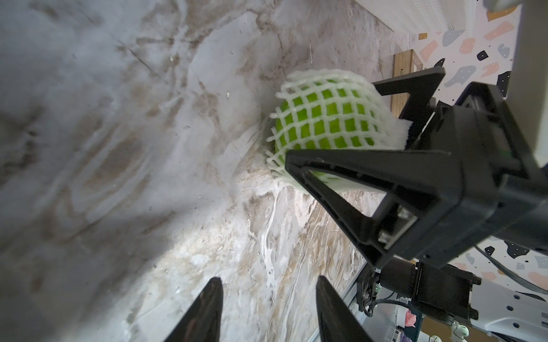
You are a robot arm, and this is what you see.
the green custard apple L/R of the gripper: Right
end effector approach offset of the green custard apple: 6.4 cm
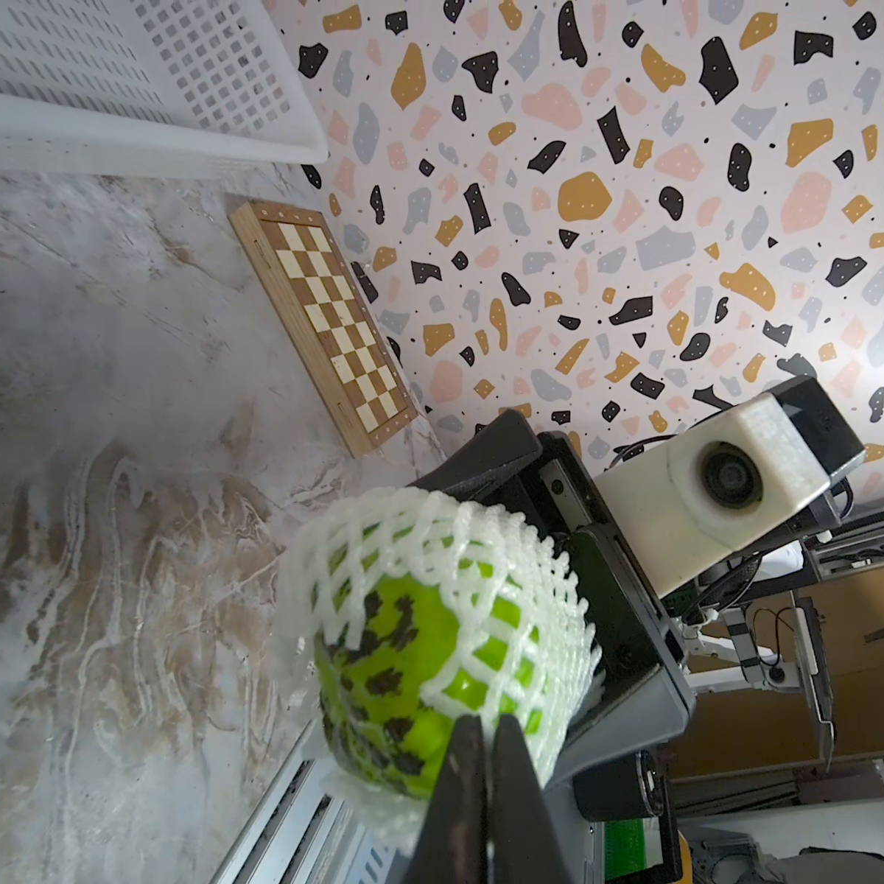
the green custard apple @ (400, 682) L/R of the gripper: Left
end effector approach offset of the green custard apple @ (400, 682): 1.0 cm
